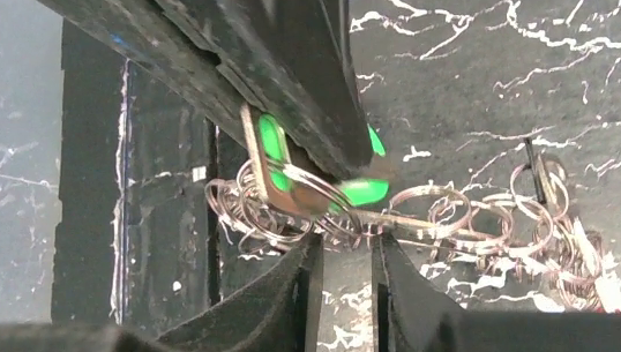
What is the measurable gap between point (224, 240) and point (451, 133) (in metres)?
0.157

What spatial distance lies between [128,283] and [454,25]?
0.268 metres

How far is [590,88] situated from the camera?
0.873 ft

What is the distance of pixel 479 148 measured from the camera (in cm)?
28.1

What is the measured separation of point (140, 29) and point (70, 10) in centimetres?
1.3

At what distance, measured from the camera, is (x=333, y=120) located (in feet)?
0.325

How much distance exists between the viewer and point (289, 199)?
0.331ft

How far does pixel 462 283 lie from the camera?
265mm

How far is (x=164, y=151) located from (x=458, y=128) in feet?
0.663

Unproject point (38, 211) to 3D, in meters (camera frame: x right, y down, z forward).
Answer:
(-0.194, 0.026, 0.385)

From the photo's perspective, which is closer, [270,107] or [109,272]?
[270,107]

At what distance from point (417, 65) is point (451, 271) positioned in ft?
0.423

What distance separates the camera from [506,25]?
0.293 metres

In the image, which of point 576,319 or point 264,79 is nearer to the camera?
point 576,319

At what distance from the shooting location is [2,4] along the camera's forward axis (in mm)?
462

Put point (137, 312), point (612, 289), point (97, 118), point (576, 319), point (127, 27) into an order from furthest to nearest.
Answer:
point (97, 118) > point (137, 312) > point (612, 289) > point (127, 27) > point (576, 319)

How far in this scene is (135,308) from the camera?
338 millimetres

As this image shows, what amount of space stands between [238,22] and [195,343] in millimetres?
50

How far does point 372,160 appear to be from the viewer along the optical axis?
111mm

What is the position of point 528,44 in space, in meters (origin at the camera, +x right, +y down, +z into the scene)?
(0.130, -0.079, 0.286)

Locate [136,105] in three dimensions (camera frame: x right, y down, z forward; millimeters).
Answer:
(-124, -51, 381)

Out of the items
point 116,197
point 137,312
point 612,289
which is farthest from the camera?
point 116,197
